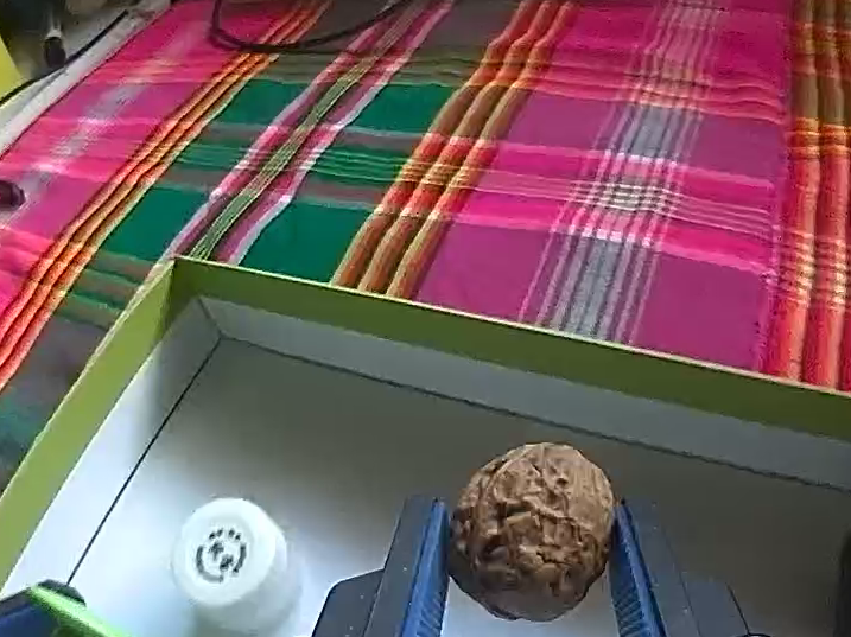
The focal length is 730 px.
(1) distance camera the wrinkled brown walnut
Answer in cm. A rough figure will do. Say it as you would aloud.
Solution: Eleven centimetres.
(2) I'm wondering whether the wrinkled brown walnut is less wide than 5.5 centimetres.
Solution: Yes.
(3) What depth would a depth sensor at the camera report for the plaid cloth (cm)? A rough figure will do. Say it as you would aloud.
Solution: Twenty-three centimetres.
